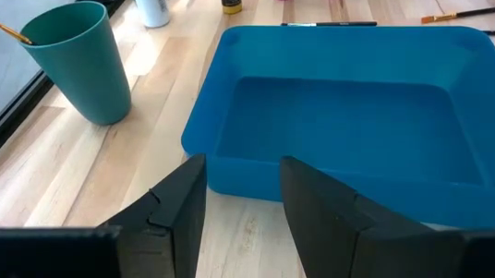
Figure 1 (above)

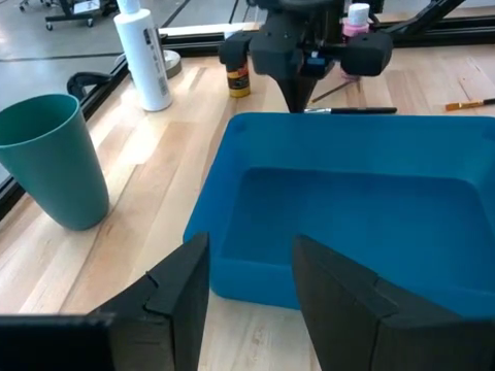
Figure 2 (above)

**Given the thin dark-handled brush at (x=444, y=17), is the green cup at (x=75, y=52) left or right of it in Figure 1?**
left

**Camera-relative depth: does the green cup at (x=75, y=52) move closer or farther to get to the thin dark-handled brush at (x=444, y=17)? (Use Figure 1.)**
farther

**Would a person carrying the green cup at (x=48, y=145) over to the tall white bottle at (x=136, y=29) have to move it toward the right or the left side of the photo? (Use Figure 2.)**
right

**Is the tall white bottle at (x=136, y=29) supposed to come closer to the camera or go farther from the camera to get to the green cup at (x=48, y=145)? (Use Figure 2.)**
closer

